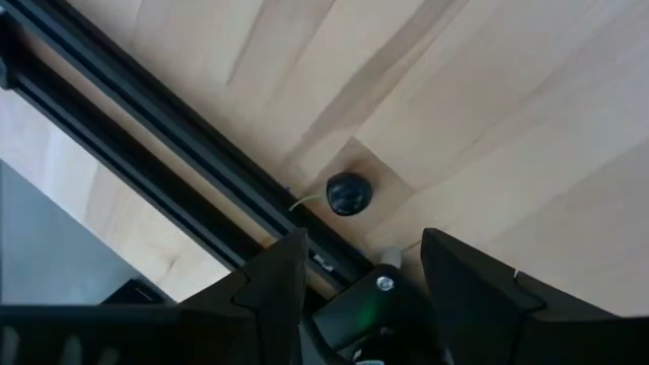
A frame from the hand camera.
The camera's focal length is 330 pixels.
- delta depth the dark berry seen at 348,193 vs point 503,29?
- 36 mm
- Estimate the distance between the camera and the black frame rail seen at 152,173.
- 190 mm
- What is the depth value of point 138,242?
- 255 mm
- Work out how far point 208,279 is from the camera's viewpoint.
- 251 mm
